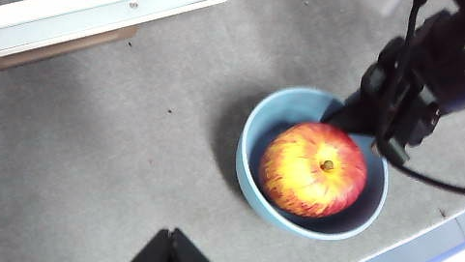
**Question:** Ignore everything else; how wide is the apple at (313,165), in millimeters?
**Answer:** roughly 72mm

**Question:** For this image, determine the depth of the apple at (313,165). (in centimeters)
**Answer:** roughly 32.0cm

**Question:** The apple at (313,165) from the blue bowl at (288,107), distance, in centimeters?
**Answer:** roughly 5.8cm

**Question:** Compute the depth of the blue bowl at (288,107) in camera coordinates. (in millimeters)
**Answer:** roughly 355mm

